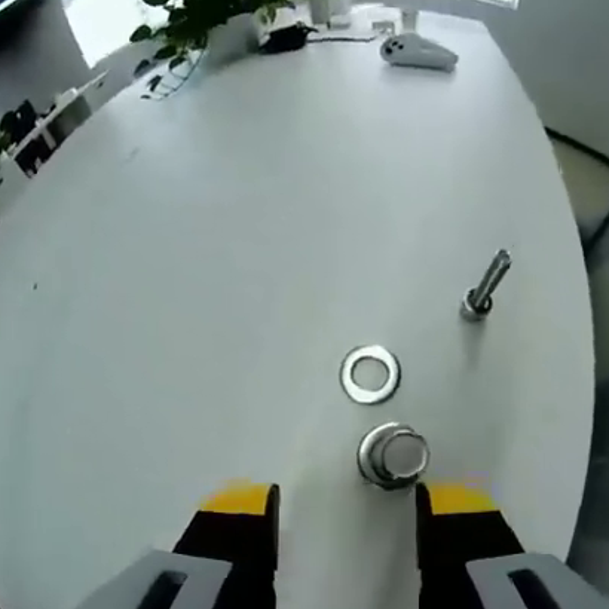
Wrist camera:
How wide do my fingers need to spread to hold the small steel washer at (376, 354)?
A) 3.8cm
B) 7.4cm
A
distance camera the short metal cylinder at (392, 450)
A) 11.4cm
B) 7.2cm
A
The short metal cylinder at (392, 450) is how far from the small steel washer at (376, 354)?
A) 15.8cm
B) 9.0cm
B
